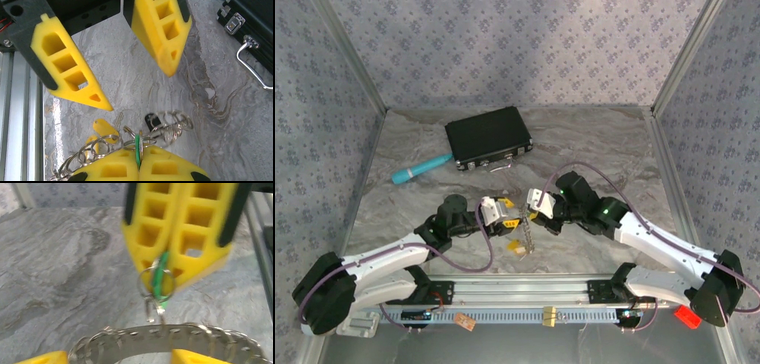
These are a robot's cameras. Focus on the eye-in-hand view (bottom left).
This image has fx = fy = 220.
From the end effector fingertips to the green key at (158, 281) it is 4.0 centimetres.
